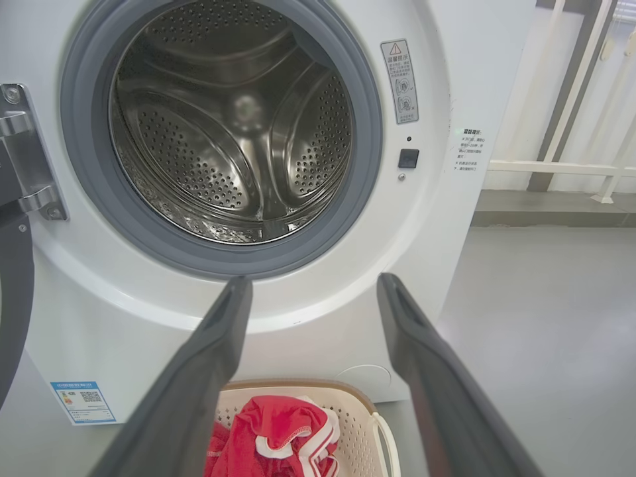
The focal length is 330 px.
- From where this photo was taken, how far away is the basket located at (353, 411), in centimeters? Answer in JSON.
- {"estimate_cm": 46.6}
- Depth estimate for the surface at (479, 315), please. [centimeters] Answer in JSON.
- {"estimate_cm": 86.0}
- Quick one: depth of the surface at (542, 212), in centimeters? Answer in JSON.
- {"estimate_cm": 132.3}
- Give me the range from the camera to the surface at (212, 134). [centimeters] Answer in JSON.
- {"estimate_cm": 62.3}
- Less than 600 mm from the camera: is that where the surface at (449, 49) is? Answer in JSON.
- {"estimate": true}
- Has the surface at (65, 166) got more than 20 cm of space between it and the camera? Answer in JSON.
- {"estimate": true}
